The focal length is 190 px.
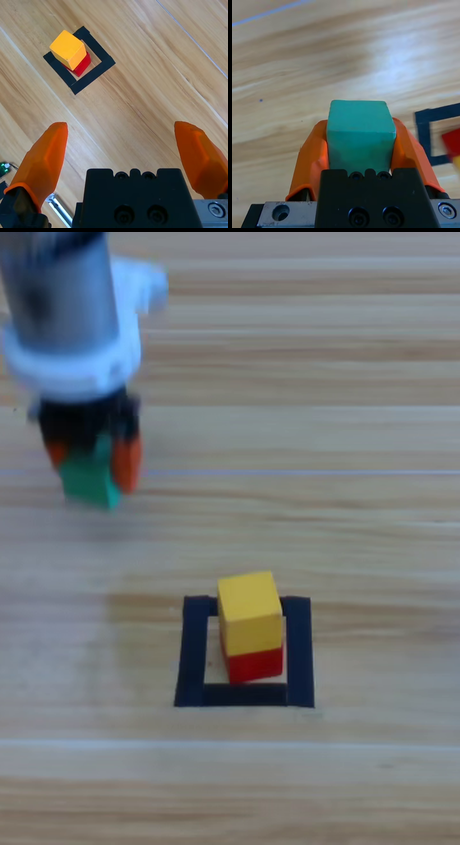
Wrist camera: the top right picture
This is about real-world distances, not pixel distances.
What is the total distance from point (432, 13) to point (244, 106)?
0.811 feet

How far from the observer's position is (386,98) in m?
0.23

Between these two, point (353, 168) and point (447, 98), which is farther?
point (447, 98)

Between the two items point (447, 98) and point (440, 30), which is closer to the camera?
point (440, 30)

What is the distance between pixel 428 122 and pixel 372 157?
0.526ft

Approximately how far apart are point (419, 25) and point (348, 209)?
0.19 meters

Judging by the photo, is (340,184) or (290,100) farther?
(290,100)

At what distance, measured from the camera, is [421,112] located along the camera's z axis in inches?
9.50

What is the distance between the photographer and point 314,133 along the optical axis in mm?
119

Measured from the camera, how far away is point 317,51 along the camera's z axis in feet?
0.69

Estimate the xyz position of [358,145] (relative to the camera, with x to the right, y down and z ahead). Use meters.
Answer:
(0.008, 0.019, 0.114)

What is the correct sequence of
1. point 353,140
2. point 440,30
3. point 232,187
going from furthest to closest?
point 232,187
point 440,30
point 353,140

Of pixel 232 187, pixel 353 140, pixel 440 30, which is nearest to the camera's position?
pixel 353 140

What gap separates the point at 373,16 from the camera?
0.623 ft

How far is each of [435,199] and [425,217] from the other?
0.62 inches

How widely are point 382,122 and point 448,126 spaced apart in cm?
17.7

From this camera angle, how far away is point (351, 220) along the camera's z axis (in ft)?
0.21

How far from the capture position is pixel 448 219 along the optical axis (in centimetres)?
6.8

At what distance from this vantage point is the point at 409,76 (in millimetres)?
218

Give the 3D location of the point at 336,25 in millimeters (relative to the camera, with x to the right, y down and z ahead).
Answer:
(-10, -92, 195)

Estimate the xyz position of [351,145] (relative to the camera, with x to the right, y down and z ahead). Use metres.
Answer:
(0.003, 0.019, 0.113)

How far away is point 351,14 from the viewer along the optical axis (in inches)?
7.46

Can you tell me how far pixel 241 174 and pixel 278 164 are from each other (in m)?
0.07
